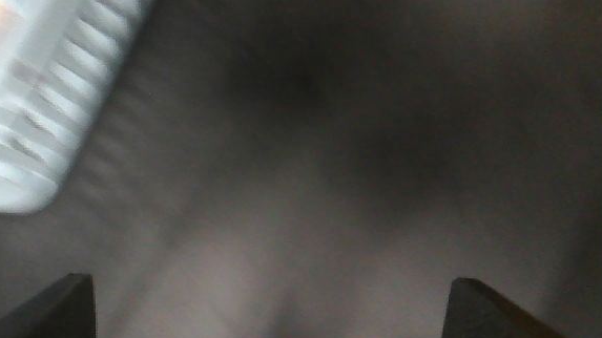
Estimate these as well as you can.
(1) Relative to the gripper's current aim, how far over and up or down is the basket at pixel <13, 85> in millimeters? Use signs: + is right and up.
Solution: (-114, 28)
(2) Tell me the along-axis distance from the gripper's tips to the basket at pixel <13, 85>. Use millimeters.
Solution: 131
